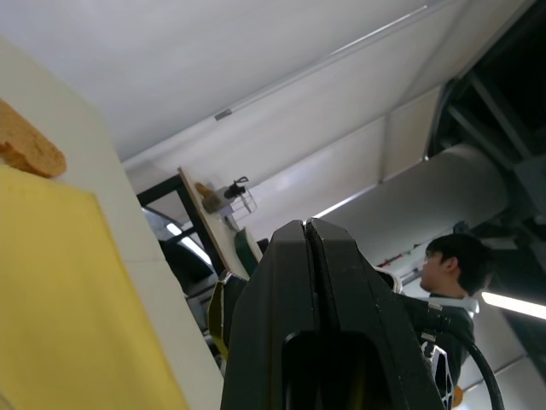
measured depth of the point at (136, 272) (mm):
513
range the point at (194, 14) to the point at (233, 190) (mm):
740
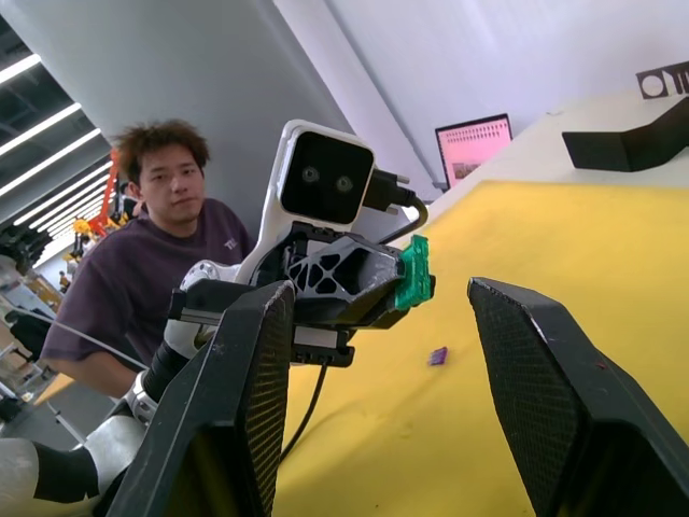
measured depth of the point at (426, 276) (mm):
108
range the point at (342, 170) to the point at (455, 69) (mm):
1045
